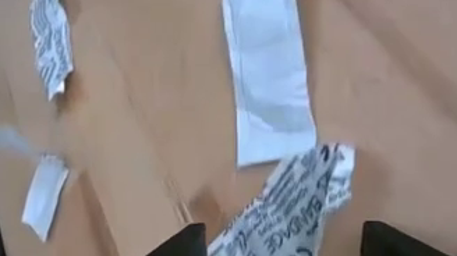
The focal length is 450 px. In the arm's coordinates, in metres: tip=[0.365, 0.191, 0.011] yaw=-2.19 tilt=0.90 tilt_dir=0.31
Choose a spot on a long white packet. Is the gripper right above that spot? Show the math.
Long white packet: at (265, 50)
Spot straight below the gripper: (329, 236)
Offset right in the image ≈ -0.020 m
Offset up in the image ≈ 0.056 m
Image right, in the arm's axes = (cos(yaw), sin(yaw)) = (cos(-2.19), sin(-2.19)) = (-0.580, -0.814)
Image up, in the arm's axes = (-sin(yaw), cos(yaw)) = (0.814, -0.580)
Move = offset right × image right + offset up × image up = -0.020 × (-0.580, -0.814) + 0.056 × (0.814, -0.580) = (0.057, -0.016) m
New position = tip + move = (0.365, 0.191) + (0.057, -0.016) = (0.422, 0.175) m
Length of the move = √(0.057² + (-0.016)²) = 0.059 m
Lined up (within 0.02 m)? 0.059 ≥ 0.02, so no
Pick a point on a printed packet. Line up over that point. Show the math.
Printed packet: at (273, 241)
Spot straight below the gripper: (329, 236)
Offset right in the image ≈ -0.018 m
Offset up in the image ≈ -0.002 m
Image right, in the arm's axes = (cos(yaw), sin(yaw)) = (cos(-2.19), sin(-2.19)) = (-0.580, -0.814)
Image up, in the arm's axes = (-sin(yaw), cos(yaw)) = (0.814, -0.580)
Move = offset right × image right + offset up × image up = -0.018 × (-0.580, -0.814) + (-0.002) × (0.814, -0.580) = (0.009, 0.016) m
New position = tip + move = (0.365, 0.191) + (0.009, 0.016) = (0.374, 0.207) m
Length of the move = √(0.009² + 0.016²) = 0.018 m
Lined up already (within 0.02 m)? 0.018 < 0.02, so yes
